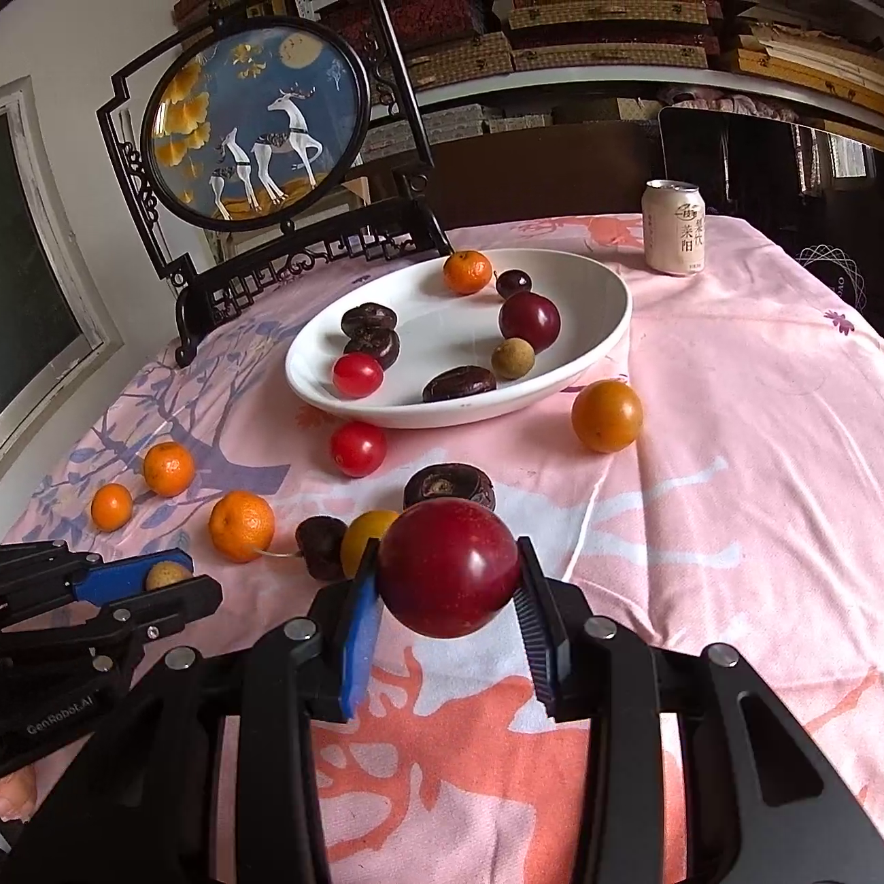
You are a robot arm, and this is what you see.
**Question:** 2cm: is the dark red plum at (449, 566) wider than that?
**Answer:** Yes

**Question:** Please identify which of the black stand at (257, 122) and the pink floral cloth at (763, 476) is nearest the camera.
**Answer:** The pink floral cloth

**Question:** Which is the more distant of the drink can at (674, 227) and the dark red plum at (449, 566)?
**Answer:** The drink can

